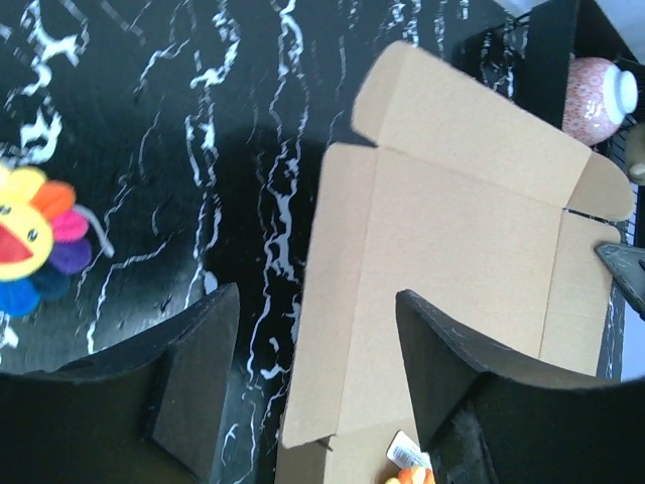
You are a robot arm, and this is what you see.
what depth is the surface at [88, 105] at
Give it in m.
0.216 m.
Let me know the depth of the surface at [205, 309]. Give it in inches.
4.3 in.
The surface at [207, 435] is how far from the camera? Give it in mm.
106 mm.
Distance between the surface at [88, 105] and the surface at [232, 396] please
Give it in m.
0.201 m.
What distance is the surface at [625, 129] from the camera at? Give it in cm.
62.1 cm.
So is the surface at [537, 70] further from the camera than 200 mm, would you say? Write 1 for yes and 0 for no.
1
